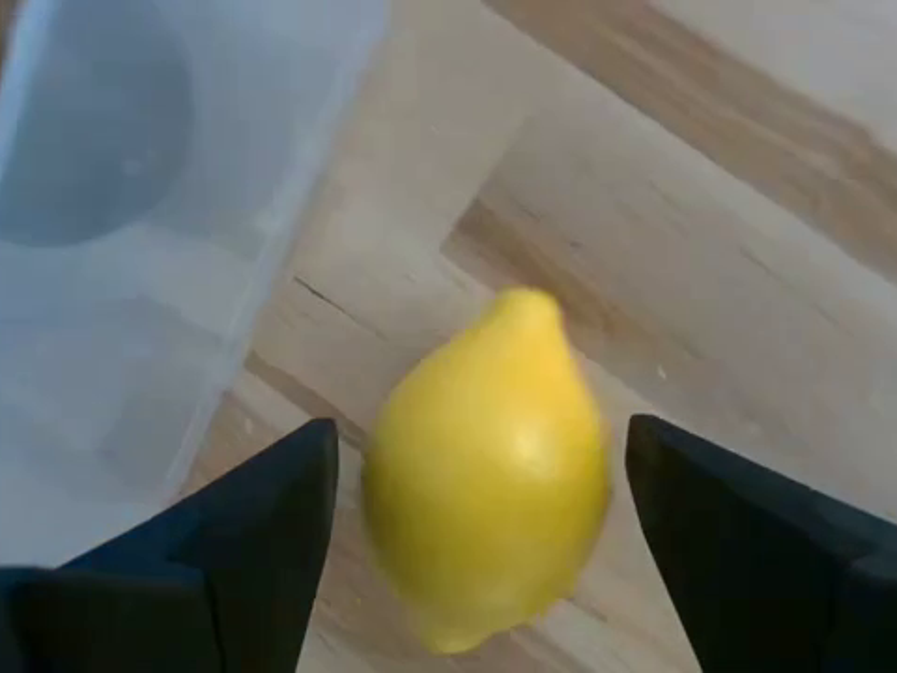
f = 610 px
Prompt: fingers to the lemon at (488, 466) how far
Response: 0.6 in

